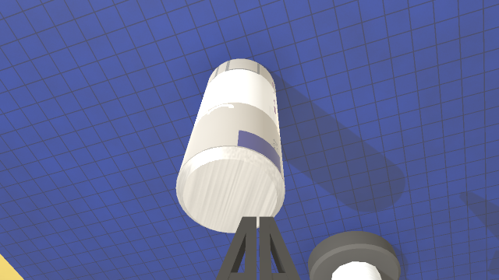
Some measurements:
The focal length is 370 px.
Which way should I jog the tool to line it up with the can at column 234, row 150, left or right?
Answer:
left
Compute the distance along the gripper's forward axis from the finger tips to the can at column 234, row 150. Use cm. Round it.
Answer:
6 cm
